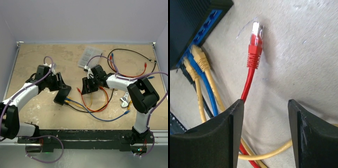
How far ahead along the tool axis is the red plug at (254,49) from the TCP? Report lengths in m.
0.039

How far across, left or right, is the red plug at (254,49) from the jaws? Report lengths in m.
0.010 to the left

